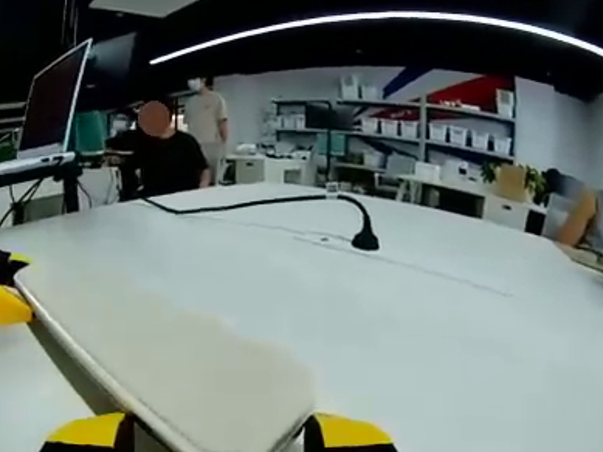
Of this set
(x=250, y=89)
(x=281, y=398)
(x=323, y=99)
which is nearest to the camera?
(x=281, y=398)

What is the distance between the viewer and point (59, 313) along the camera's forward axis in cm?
13.7

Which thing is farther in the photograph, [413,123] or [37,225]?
[413,123]

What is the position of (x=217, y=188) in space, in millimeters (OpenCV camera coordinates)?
(-232, -110, 895)

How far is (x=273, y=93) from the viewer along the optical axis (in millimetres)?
5510

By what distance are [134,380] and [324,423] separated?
71 millimetres

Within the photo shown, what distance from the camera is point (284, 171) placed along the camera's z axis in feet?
12.39

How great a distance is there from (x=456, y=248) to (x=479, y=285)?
15.5 centimetres

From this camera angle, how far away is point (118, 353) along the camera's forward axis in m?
0.11

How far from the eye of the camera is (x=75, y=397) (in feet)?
0.39

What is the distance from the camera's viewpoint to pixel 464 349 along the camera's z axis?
0.21 meters

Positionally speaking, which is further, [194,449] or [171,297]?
[171,297]

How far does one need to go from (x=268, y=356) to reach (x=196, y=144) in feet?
7.20

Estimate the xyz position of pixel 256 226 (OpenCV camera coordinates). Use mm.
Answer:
(-69, 1, 498)

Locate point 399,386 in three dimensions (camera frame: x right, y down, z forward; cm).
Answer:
(6.0, 8.7, 16.5)

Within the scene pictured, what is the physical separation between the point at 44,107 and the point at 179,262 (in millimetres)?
586

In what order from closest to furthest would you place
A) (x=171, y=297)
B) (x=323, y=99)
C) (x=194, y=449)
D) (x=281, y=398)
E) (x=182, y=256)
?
1. (x=194, y=449)
2. (x=281, y=398)
3. (x=171, y=297)
4. (x=182, y=256)
5. (x=323, y=99)

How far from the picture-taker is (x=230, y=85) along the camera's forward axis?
5763 millimetres

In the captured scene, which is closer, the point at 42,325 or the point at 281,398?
the point at 281,398

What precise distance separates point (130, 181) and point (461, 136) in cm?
434.7

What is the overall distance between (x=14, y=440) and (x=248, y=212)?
0.53 meters

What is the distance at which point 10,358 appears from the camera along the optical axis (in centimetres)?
12.7

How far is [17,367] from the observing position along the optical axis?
12.3 cm
